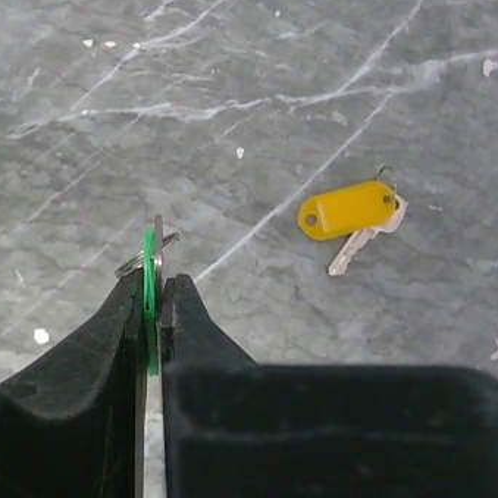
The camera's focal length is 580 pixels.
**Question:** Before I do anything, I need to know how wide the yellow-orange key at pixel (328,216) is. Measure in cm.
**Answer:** That'd be about 2.2 cm.

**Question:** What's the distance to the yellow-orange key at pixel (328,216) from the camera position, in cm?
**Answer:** Roughly 28.2 cm.

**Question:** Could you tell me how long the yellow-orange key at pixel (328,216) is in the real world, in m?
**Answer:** Probably 0.049 m.

